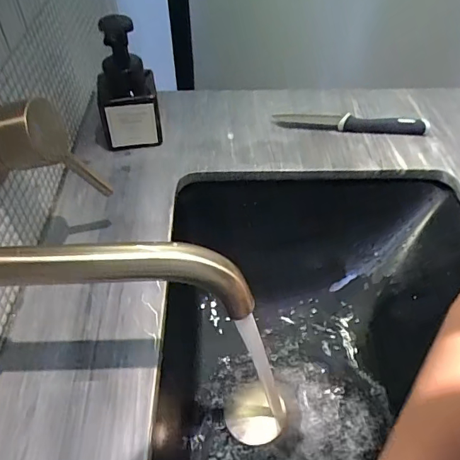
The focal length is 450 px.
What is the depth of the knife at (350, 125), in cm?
57.5
